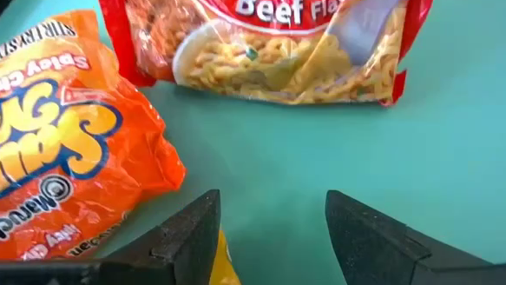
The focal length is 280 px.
<question>To push the orange crinkly plastic packet at (50, 175) away from the beef label at (269, 9), should I put my hand on the left or right side of the orange crinkly plastic packet at (50, 175), as seen from the camera?</question>
<answer>Right.</answer>
<question>To approach the orange crinkly plastic packet at (50, 175) from the side away from the beef label at (269, 9), do I come in from the right or left, in the camera view?</question>
<answer>Left.</answer>
